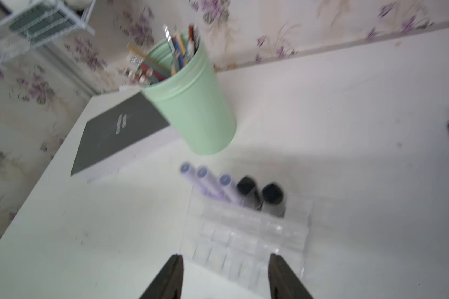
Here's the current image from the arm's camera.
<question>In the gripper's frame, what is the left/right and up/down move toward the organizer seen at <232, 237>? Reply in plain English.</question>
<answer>To center the organizer seen at <232, 237> on the tool axis, the gripper moves 1.3 cm to the right and 11.9 cm down.</answer>
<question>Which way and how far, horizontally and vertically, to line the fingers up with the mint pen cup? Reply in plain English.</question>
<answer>Roughly 4.9 cm to the left and 5.1 cm up.</answer>
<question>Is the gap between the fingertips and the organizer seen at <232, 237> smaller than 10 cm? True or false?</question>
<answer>False</answer>
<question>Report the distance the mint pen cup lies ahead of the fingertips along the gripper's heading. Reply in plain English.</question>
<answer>About 18.8 cm along the axis.</answer>
